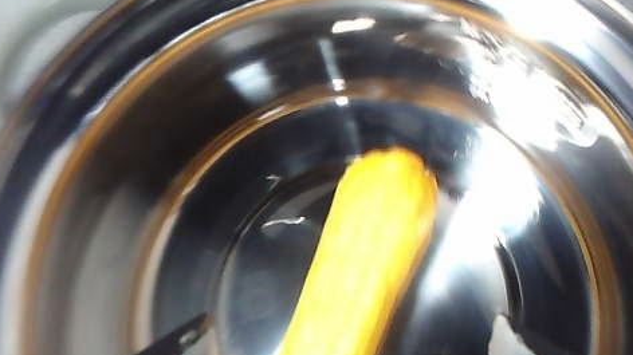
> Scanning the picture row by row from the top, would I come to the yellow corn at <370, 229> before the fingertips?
yes
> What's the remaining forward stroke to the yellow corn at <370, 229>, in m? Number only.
0.086
